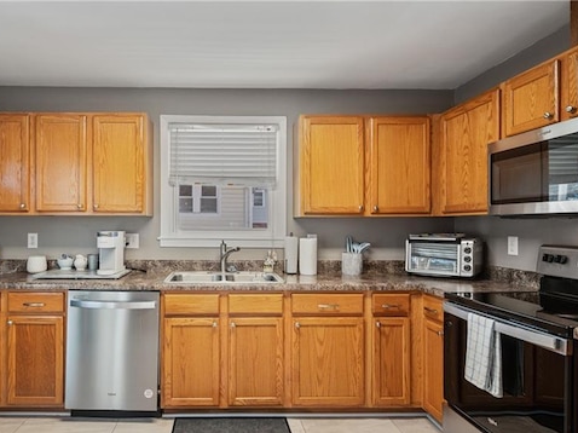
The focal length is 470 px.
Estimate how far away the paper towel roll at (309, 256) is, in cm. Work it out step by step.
Edges: (308, 236), (308, 276)
True size ≈ 30.4 cm
Size in the image = 276 − 236 = 40 px
Depth = focal length × true size / size in the image = 470 × 30.4 / 40 = 357.2 cm
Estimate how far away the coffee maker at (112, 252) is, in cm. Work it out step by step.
Edges: (111, 231), (111, 274)
True size ≈ 32.2 cm
Size in the image = 274 − 231 = 43 px
Depth = focal length × true size / size in the image = 470 × 32.2 / 43 = 352.0 cm
